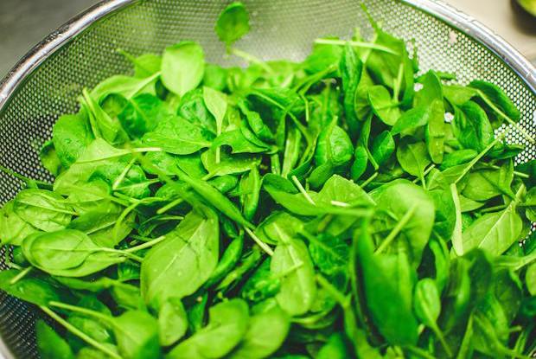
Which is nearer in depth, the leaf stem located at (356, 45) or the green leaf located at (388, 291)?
the green leaf
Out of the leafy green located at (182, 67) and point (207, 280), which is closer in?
point (207, 280)
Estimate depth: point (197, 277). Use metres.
0.42 m
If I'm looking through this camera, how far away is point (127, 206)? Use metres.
0.45 m
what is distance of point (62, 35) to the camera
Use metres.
0.50 m
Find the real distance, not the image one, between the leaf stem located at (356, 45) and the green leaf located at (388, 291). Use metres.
0.19 m
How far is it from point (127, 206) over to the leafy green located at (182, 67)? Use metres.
0.12 m
